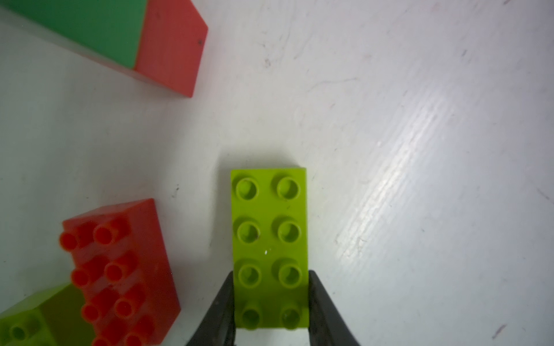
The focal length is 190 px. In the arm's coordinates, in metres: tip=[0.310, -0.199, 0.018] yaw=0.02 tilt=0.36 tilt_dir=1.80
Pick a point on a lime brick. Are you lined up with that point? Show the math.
Lime brick: at (269, 233)
Spot straight below the gripper: (274, 280)
Offset right in the picture: about -0.001 m
Offset up in the picture: about 0.027 m
Picture right, in the arm's axes = (cos(yaw), sin(yaw)) = (cos(0.02), sin(0.02)) = (1.000, 0.020)
Picture up, in the arm's axes = (-sin(yaw), cos(yaw)) = (-0.020, 1.000)
Move = offset right * picture right + offset up * picture up = -0.001 * (1.000, 0.020) + 0.027 * (-0.020, 1.000) = (-0.002, 0.027) m
Goal = tip + move = (0.310, -0.199) + (-0.002, 0.027) = (0.308, -0.172) m
Distance to move = sqrt((-0.002)^2 + 0.027^2) = 0.027 m
Lined up (within 0.02 m)? 0.027 >= 0.02, so no
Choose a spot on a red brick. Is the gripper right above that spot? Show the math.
Red brick: at (119, 269)
Spot straight below the gripper: (274, 280)
Offset right in the picture: about -0.070 m
Offset up in the picture: about 0.009 m
Picture right, in the arm's axes = (cos(yaw), sin(yaw)) = (cos(0.02), sin(0.02)) = (1.000, 0.020)
Picture up, in the arm's axes = (-sin(yaw), cos(yaw)) = (-0.020, 1.000)
Move = offset right * picture right + offset up * picture up = -0.070 * (1.000, 0.020) + 0.009 * (-0.020, 1.000) = (-0.070, 0.008) m
Goal = tip + move = (0.310, -0.199) + (-0.070, 0.008) = (0.240, -0.191) m
Distance to move = sqrt((-0.070)^2 + 0.008^2) = 0.070 m
Lined up (within 0.02 m)? 0.070 >= 0.02, so no
